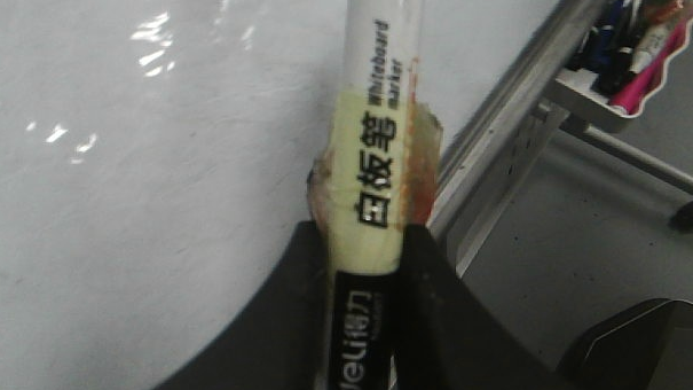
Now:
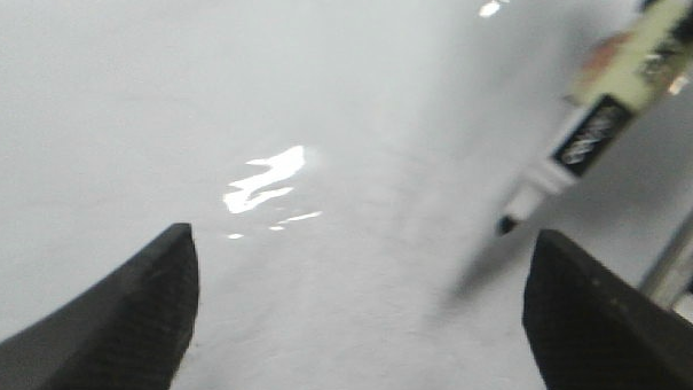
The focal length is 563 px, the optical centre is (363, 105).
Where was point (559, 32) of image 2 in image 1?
out of view
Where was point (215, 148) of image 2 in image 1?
out of view
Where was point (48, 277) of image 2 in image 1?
out of view
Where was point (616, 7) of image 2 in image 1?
out of view
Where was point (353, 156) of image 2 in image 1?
out of view
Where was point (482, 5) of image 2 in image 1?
out of view
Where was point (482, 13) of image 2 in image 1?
out of view
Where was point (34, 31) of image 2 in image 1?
out of view
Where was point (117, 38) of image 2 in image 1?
out of view
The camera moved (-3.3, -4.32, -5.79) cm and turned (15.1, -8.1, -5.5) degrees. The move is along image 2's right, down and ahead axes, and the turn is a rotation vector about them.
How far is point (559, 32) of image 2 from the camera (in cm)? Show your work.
In image 1: out of view, so can't triangulate
Estimated depth ≈ 27.4 cm
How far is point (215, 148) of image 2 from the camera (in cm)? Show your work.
In image 1: out of view, so can't triangulate
Estimated depth ≈ 20.2 cm
